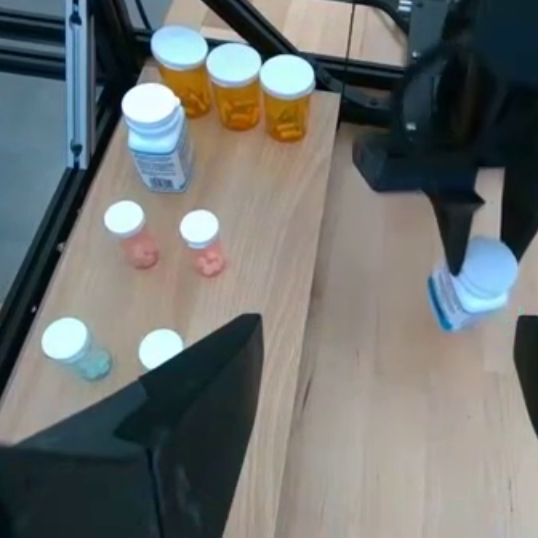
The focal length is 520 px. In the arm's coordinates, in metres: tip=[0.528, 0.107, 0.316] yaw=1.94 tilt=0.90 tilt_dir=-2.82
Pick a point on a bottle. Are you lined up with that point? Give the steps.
Bottle: at (471, 287)
Going straight down, the gripper lands at: (327, 490)
Gap right in the picture ≈ 0.091 m
Gap up in the picture ≈ 0.114 m
Picture right, in the arm's axes = (cos(yaw), sin(yaw)) = (cos(1.94), sin(1.94)) = (-0.361, 0.933)
Picture up, in the arm's axes = (-sin(yaw), cos(yaw)) = (-0.933, -0.361)
Move = gap right × picture right + gap up × picture up = 0.091 × (-0.361, 0.933) + 0.114 × (-0.933, -0.361) = (-0.139, 0.044) m
Goal = tip + move = (0.528, 0.107) + (-0.139, 0.044) = (0.389, 0.151) m
Distance to move = √((-0.139)² + 0.044²) = 0.146 m
Lined up (within 0.02 m)? 0.146 ≥ 0.02, so no
